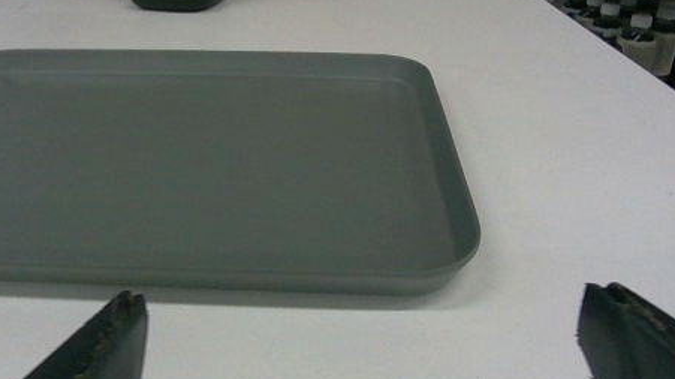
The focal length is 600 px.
the silver tray left/right of gripper: left
TCP approach distance the silver tray (inches): 8.8
